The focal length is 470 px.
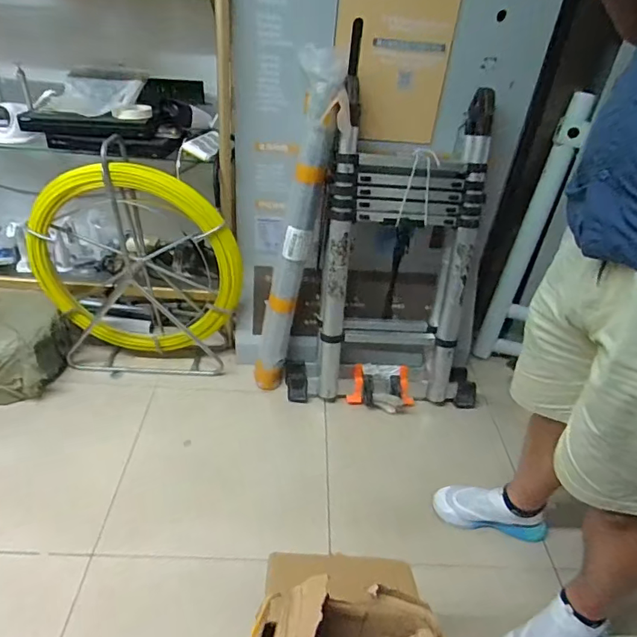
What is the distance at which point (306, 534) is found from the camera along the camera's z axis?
1299mm

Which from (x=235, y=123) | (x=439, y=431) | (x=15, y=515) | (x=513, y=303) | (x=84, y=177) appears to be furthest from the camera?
(x=513, y=303)

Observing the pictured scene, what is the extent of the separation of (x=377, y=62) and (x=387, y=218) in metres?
0.475

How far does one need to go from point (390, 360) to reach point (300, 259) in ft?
1.792

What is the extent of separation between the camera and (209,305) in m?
1.741

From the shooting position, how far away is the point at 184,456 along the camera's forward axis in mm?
1486

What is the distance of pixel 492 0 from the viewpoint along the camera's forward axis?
140.4 centimetres

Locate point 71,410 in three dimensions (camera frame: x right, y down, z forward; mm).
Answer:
(-821, 306, 1577)

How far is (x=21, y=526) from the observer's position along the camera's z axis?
49.88 inches

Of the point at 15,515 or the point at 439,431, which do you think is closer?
the point at 15,515

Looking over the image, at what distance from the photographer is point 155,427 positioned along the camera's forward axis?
1562 mm

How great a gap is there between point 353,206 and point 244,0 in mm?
647

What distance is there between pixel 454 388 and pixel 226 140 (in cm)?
119.3

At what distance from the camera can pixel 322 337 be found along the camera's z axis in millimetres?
1679

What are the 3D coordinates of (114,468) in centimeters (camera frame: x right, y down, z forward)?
(-62.0, 45.6, 143.6)

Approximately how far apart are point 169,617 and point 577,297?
1.145 metres

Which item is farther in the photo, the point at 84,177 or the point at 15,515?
the point at 84,177

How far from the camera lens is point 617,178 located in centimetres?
61.1

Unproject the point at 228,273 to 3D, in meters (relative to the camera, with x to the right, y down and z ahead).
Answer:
(-0.310, -0.157, 1.630)

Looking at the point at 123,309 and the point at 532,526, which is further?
the point at 123,309

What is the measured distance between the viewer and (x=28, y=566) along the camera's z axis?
1.197 meters

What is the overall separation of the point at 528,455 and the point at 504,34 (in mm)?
1250

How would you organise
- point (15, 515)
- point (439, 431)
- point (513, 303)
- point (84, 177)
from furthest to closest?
point (513, 303) → point (439, 431) → point (84, 177) → point (15, 515)
